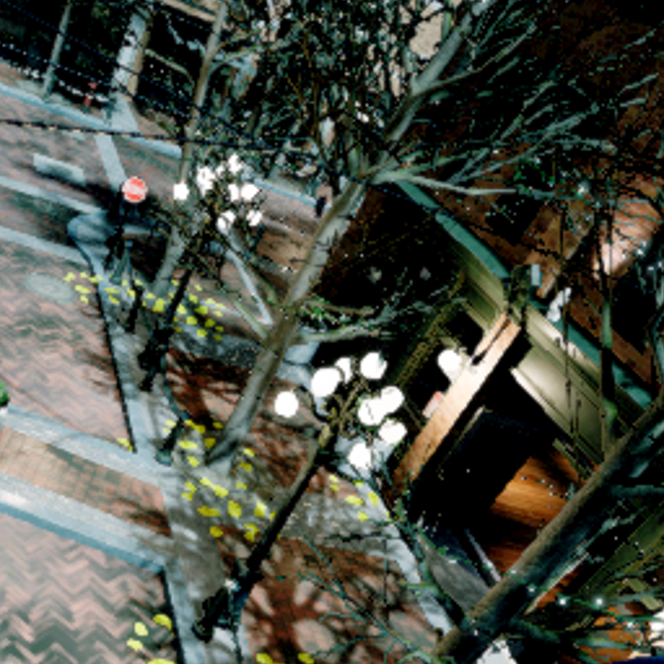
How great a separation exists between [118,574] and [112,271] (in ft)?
29.7

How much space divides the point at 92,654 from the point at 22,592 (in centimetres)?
107

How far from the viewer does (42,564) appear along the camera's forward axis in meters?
8.88

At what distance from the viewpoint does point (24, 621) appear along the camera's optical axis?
26.2 feet

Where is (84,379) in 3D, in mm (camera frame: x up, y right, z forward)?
(-747, -3985, 13054)

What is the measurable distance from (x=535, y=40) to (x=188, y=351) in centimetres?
724

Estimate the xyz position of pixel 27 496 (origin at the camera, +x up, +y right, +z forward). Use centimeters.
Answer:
(-199, -372, 958)

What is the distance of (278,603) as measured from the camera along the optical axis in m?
10.3

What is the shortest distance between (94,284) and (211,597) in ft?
28.9

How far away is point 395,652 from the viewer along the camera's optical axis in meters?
10.6

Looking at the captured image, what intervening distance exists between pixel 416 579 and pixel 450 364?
3.18 metres

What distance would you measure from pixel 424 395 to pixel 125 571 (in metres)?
10.6

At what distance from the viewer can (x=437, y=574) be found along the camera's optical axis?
1263cm

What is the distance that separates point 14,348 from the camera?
12.8 m

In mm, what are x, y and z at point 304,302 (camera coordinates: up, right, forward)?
(312, -392, 10643)

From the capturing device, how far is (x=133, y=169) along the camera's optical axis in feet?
81.6

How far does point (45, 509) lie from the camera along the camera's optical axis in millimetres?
9518

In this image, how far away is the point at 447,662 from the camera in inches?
265
